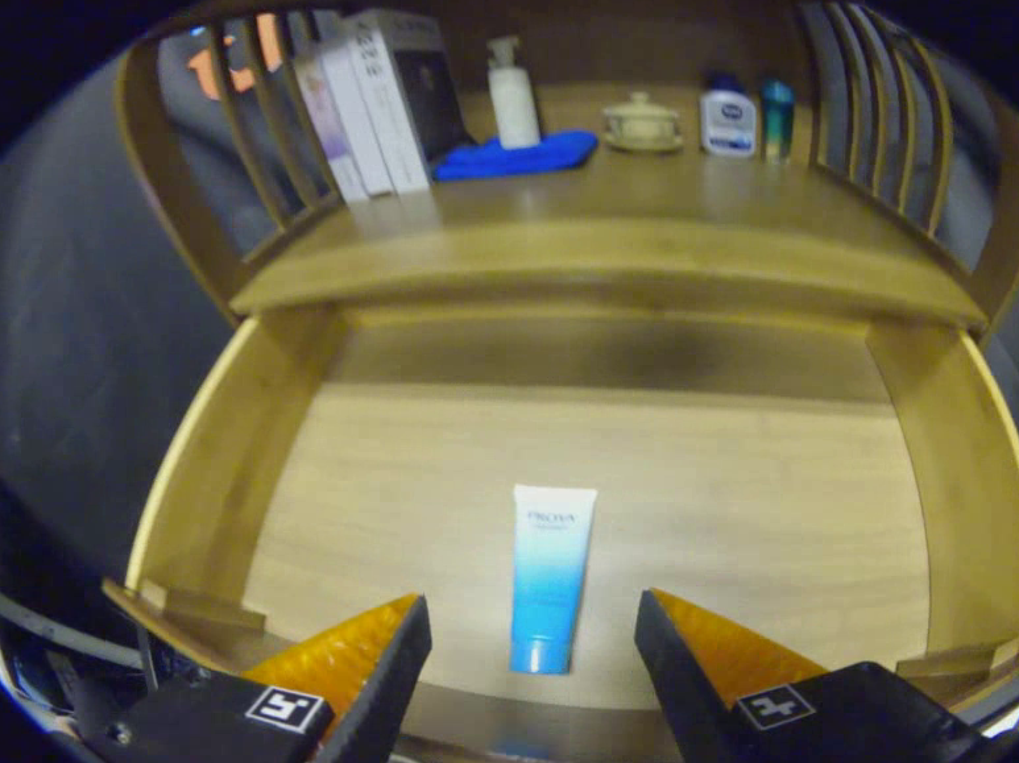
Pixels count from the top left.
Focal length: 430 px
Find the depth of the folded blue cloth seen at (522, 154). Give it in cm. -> 32.0cm
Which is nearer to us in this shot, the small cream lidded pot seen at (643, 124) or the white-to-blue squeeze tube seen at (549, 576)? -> The white-to-blue squeeze tube
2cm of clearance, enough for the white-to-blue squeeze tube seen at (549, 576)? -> Nope
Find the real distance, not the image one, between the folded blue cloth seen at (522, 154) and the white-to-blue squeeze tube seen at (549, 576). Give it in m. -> 0.407m
